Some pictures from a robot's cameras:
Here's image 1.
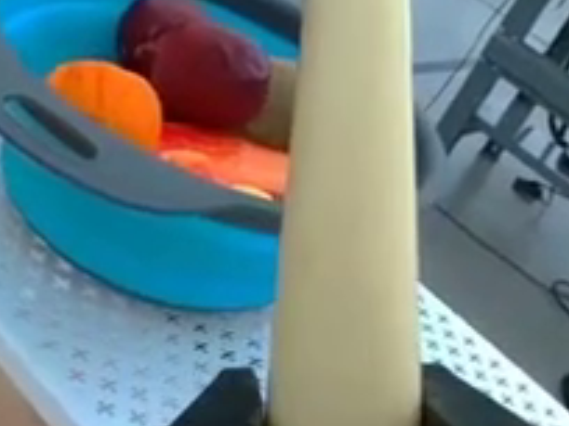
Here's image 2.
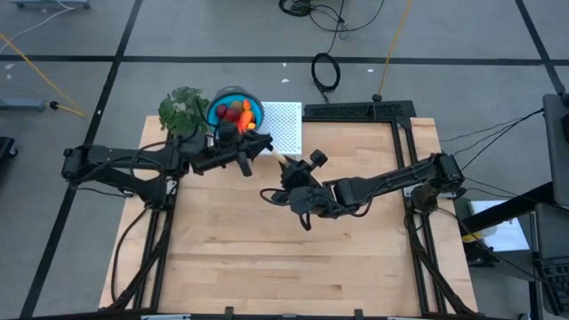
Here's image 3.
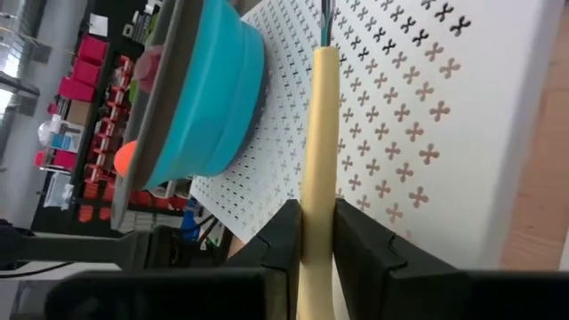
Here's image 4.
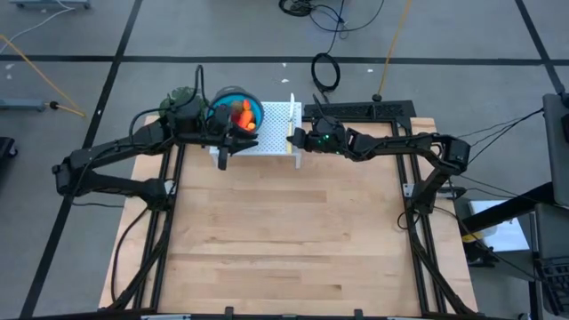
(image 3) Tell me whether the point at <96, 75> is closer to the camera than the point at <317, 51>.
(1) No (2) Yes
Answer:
(1) No
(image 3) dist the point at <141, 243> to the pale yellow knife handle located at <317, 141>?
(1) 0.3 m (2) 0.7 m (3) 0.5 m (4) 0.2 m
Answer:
(3) 0.5 m
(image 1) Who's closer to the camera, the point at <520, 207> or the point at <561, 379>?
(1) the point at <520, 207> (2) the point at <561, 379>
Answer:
(2) the point at <561, 379>
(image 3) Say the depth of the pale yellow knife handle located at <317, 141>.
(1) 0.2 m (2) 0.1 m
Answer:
(2) 0.1 m
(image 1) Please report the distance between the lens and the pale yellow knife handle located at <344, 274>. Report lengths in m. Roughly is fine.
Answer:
0.1 m
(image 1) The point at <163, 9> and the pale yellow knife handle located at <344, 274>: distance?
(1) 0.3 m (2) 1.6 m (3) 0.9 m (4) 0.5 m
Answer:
(1) 0.3 m
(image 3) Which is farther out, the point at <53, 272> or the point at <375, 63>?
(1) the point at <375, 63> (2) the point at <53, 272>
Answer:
(2) the point at <53, 272>
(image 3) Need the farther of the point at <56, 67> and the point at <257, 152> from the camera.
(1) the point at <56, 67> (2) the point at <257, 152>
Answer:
(1) the point at <56, 67>
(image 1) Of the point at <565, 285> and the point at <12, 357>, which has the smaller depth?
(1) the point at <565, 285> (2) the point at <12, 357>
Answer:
(2) the point at <12, 357>
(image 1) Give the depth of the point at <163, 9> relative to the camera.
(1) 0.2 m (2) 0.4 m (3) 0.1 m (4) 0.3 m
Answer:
(2) 0.4 m
